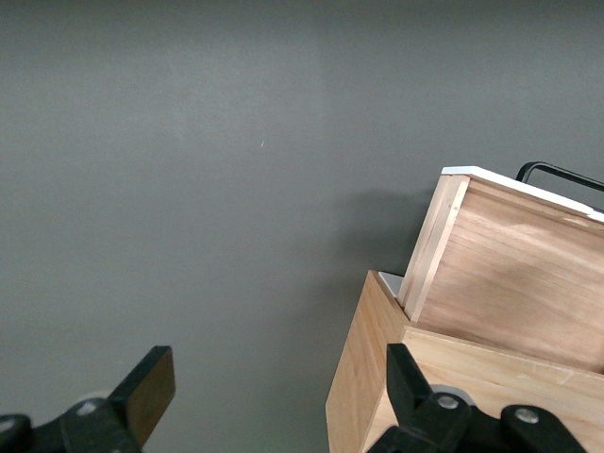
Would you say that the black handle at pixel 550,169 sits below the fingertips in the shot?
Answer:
no
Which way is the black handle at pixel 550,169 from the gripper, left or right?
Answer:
right
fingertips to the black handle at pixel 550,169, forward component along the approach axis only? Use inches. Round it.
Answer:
approx. 10 inches
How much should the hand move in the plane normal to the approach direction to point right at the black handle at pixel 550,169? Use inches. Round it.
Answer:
right by 11 inches / up by 4 inches
